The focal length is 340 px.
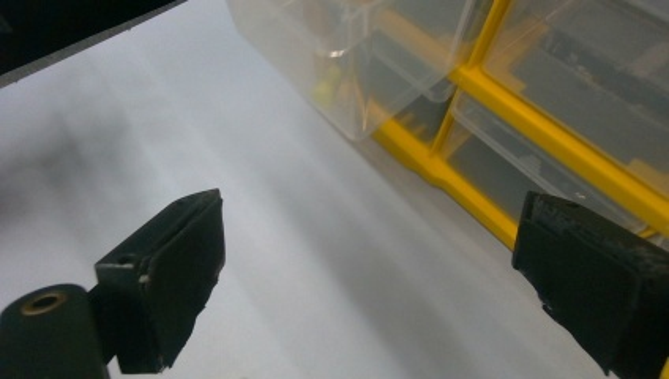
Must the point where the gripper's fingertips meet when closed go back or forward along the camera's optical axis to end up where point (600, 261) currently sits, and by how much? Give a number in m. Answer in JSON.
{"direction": "back", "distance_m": 0.047}

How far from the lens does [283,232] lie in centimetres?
28.1

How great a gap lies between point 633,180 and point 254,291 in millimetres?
239

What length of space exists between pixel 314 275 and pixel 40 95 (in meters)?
0.34

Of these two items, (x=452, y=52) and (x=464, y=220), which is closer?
(x=452, y=52)

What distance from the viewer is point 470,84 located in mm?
194

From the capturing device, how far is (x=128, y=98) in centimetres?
34.7

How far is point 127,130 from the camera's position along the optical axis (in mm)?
330

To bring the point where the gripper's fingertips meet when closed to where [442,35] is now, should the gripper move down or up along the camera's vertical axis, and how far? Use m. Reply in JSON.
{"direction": "up", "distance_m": 0.080}

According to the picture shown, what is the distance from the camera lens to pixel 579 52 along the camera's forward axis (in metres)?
0.15

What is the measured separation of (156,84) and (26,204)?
159mm

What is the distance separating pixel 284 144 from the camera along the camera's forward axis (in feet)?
1.04

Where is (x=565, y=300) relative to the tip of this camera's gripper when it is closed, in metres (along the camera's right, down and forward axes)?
(0.042, 0.018, -0.038)

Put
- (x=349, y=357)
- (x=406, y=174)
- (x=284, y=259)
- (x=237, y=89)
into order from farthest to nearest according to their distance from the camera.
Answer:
(x=237, y=89)
(x=406, y=174)
(x=284, y=259)
(x=349, y=357)

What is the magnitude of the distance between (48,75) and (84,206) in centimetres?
17.5

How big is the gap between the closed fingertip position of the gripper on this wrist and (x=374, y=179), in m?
0.19

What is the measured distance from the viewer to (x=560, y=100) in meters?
0.17

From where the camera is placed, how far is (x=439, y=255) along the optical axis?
0.27 meters

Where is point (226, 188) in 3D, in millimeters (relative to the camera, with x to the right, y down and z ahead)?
(-94, 0, 300)

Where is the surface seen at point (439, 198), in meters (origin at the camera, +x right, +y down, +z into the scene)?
(0.089, 0.008, 0.290)

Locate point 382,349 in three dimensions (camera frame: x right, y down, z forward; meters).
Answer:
(0.034, 0.113, 0.241)

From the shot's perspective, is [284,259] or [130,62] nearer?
[284,259]

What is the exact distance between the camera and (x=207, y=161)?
0.31 meters

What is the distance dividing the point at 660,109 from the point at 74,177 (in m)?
0.40

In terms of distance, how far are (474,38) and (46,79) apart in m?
0.42

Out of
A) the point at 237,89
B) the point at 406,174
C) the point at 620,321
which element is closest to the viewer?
the point at 620,321

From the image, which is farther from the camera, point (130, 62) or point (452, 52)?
point (130, 62)
